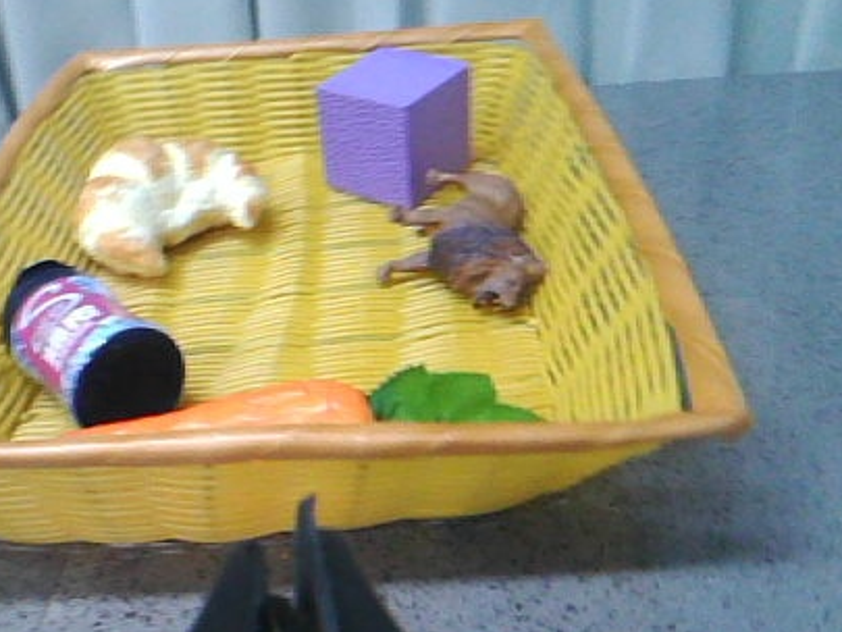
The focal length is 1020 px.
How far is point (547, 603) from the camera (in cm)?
31.2
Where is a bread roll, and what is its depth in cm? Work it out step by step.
Location: (161, 200)
Opposite edges: (78, 240), (239, 158)
Span in the image = sqrt((239 - 78)^2 + (240 - 158)^2) = 181 px
Real span: about 9.5 cm
Depth = focal length * real span / span in the image = 1020 * 9.5 / 181 = 53.5 cm
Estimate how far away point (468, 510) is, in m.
0.330
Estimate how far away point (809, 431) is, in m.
0.373
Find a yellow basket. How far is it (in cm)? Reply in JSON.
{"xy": [235, 475], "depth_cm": 29.8}
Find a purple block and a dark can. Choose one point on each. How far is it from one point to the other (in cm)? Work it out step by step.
Purple block: at (393, 123), depth: about 51.6 cm
Dark can: at (94, 344), depth: about 37.0 cm
Offset across the image: about 16.7 cm
Depth offset = 51.6 - 37.0 = 14.6 cm
Total distance = sqrt(offset across the image^2 + depth offset^2) = sqrt(16.7^2 + 14.6^2) = 22.2 cm
